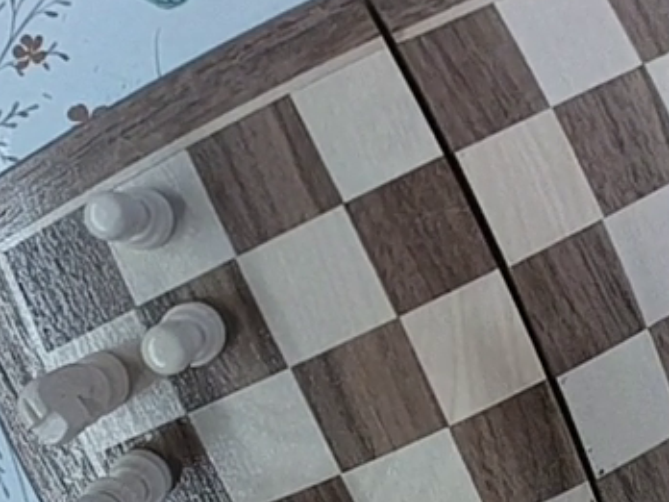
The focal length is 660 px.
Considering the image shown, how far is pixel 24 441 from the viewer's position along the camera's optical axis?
0.168m

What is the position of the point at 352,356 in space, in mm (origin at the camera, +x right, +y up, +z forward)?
(5, -26, 160)

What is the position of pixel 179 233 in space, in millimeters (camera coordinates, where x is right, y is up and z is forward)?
(-39, 4, 163)

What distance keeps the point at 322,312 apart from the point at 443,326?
3.0 centimetres

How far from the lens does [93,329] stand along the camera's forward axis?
0.165 meters

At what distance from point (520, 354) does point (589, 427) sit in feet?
0.091

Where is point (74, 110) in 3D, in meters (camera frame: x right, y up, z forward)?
(-0.081, 0.044, 0.190)

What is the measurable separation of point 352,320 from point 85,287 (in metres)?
0.071

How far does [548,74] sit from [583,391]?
81mm

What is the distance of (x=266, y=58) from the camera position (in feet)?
0.526

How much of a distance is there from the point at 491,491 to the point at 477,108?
0.097m

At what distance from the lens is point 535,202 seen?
0.515 feet

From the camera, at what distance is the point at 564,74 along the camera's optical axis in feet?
0.513

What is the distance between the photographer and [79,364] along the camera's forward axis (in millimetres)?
146

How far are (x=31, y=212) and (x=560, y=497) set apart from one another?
0.161 meters

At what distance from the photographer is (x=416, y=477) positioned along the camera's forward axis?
159 millimetres

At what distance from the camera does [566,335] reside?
157 mm

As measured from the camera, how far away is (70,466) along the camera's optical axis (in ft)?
0.545
